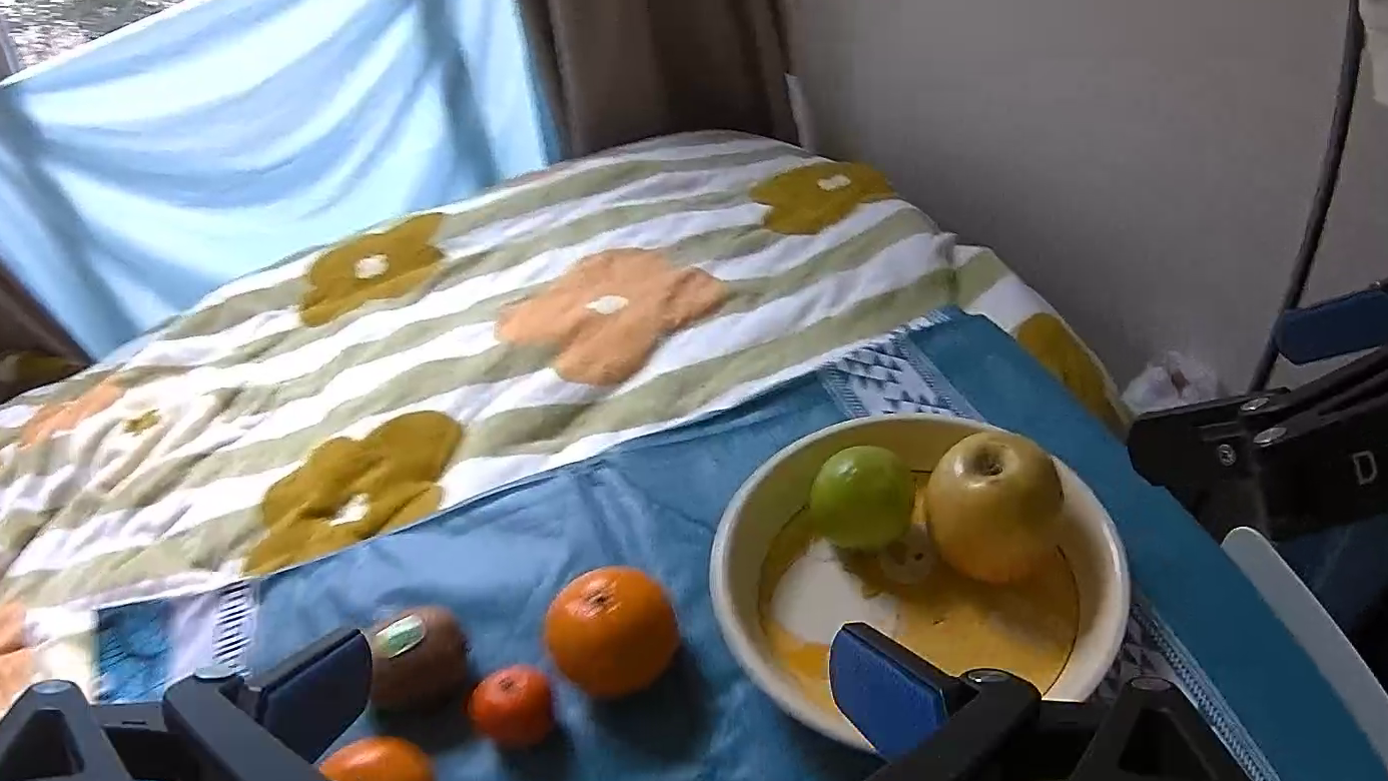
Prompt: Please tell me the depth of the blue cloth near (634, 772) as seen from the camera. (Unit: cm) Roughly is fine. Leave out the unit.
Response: 31

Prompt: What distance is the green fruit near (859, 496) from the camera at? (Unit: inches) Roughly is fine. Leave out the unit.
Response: 14

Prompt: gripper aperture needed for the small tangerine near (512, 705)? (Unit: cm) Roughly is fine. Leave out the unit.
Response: 4

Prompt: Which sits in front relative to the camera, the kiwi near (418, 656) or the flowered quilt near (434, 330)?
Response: kiwi

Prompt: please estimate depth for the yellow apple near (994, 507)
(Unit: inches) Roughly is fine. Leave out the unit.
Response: 12

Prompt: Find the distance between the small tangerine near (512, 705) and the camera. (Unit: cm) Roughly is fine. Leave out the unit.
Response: 32

